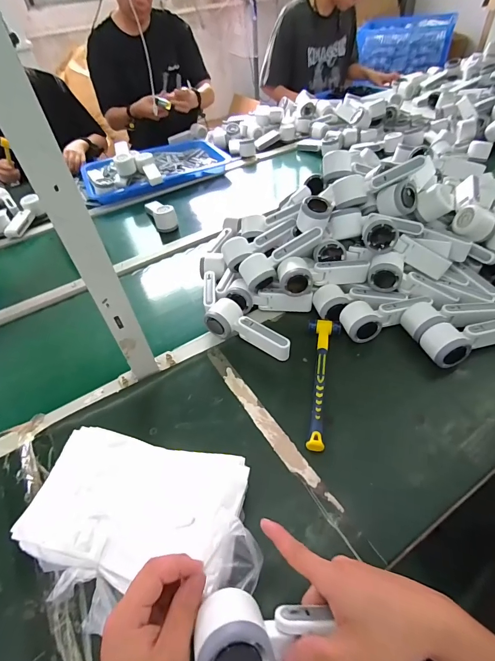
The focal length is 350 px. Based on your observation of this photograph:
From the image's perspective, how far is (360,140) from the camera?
1205mm

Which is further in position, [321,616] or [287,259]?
[287,259]

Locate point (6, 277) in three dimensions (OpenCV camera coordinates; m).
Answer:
(-0.757, -0.168, 1.095)

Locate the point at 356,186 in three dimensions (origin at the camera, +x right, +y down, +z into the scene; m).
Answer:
(0.206, -0.272, 0.659)

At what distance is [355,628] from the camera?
26.9 cm

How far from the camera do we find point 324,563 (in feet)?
0.990

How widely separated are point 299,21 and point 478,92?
820mm

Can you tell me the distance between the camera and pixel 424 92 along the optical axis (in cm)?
141.4

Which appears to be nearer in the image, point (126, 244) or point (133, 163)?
point (133, 163)

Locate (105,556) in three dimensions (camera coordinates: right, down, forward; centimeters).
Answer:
(-15.2, 24.3, 37.4)

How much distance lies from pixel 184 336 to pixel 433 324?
469mm

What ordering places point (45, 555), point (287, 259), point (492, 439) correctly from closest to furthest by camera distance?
point (45, 555) < point (492, 439) < point (287, 259)

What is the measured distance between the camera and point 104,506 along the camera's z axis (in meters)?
0.401

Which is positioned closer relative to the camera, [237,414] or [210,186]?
[237,414]

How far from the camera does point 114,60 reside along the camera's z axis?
1425mm

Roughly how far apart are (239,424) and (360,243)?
0.408m

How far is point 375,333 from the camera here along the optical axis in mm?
609

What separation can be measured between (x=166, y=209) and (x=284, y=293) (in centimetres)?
48.2

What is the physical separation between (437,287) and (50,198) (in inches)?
24.30

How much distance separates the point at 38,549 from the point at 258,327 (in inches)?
16.25

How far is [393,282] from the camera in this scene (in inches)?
24.55

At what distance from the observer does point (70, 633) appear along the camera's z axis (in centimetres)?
37.5

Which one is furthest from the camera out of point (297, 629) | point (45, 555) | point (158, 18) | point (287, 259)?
point (158, 18)
